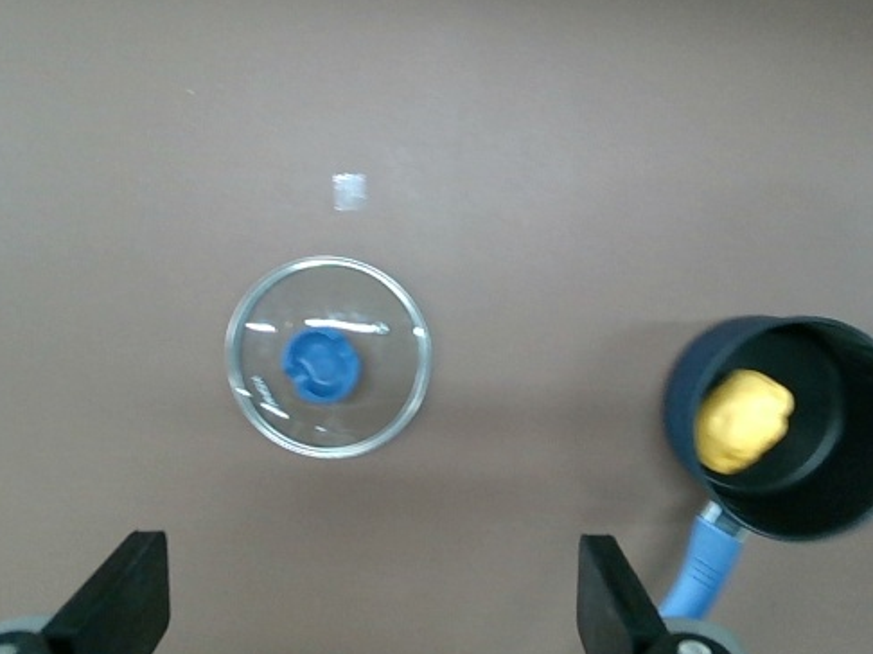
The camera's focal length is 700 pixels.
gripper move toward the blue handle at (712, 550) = right 22.7 cm, down 16.6 cm and forward 33.8 cm
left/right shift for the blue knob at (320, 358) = left 6.8 cm
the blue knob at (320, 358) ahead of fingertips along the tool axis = 37.6 cm
